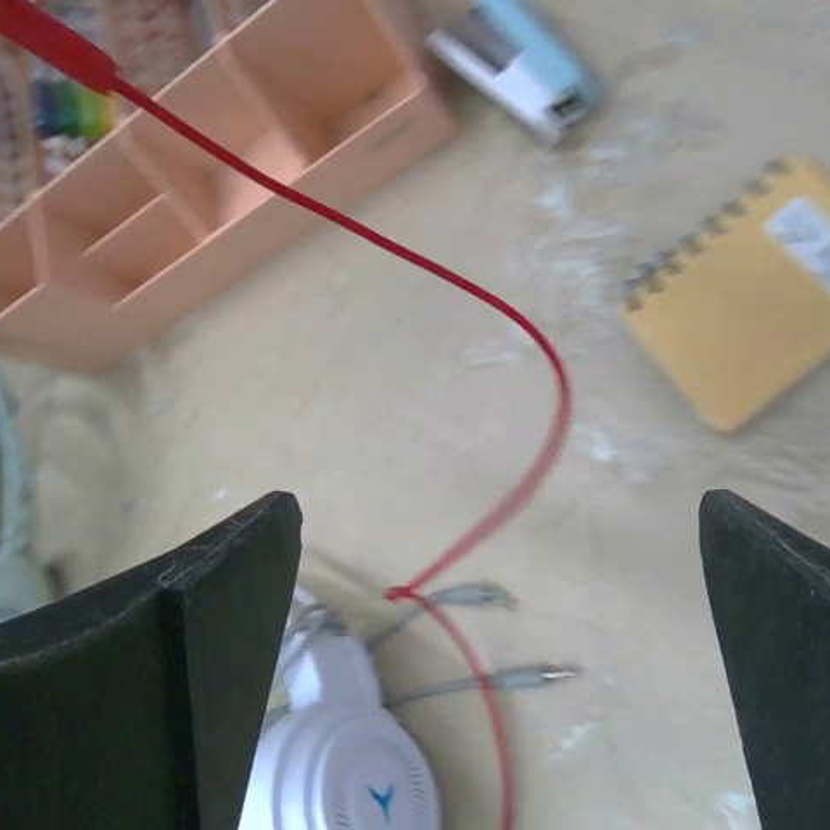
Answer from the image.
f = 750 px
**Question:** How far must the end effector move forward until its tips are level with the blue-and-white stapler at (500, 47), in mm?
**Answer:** 325 millimetres.

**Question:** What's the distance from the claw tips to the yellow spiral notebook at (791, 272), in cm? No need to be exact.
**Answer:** 23 centimetres from the fingertips.

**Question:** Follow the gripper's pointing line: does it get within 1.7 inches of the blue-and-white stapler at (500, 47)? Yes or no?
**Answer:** no

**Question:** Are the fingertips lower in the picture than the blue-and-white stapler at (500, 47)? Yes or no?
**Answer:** Yes.

